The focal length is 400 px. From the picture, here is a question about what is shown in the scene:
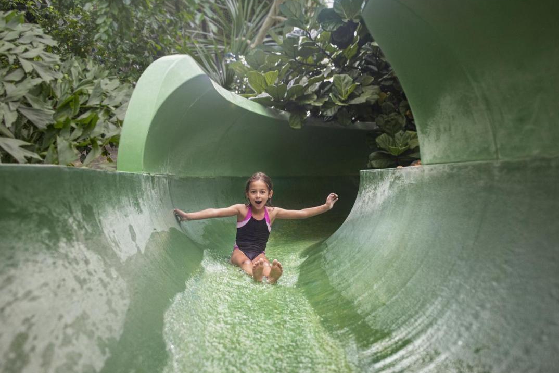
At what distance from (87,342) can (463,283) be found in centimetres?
125

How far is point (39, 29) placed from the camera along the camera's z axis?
3657 millimetres

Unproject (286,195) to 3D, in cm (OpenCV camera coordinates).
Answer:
(10, 13, 579)

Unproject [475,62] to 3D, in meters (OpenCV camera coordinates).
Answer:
(0.83, -0.52, 1.63)

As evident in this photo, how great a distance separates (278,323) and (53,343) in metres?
0.94

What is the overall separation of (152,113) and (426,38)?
1.89m

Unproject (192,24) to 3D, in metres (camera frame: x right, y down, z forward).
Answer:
(-2.11, -3.95, 9.70)

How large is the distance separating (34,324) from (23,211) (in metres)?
0.33

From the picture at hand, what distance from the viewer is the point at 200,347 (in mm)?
1473

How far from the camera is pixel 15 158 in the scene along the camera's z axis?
2.78 m

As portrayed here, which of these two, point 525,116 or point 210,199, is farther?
point 210,199

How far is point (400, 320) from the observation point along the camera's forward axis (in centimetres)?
155

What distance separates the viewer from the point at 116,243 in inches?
66.1

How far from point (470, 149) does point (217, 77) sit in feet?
19.0

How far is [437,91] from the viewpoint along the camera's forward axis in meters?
2.03

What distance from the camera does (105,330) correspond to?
4.09ft

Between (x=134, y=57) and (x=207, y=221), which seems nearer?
(x=207, y=221)

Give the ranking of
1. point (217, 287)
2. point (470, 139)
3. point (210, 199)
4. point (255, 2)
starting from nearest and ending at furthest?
point (470, 139), point (217, 287), point (210, 199), point (255, 2)

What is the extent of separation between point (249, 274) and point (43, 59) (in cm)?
266

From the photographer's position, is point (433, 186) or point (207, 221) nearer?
point (433, 186)

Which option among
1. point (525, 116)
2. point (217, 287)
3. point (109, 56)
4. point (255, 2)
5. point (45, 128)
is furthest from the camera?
point (255, 2)

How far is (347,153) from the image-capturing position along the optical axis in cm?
635

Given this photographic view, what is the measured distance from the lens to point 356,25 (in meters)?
4.79
